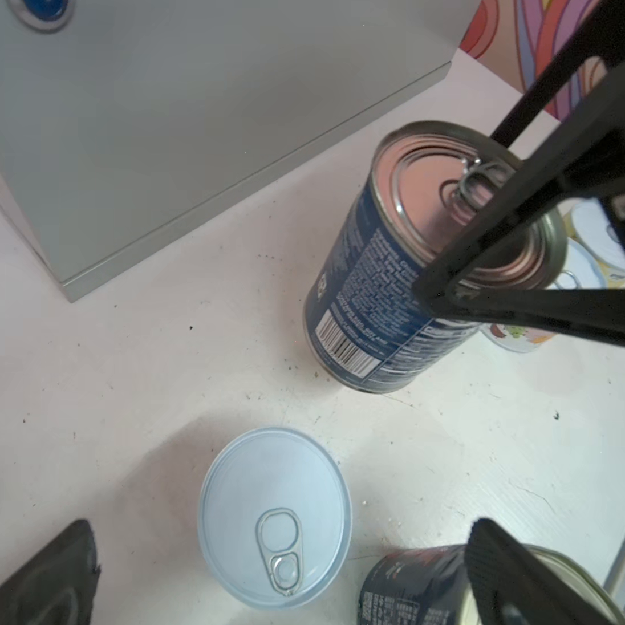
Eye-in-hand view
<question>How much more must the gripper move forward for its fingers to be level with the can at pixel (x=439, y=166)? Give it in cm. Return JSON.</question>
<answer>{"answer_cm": 11.3}</answer>
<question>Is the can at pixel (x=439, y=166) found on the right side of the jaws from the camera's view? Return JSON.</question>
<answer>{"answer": true}</answer>
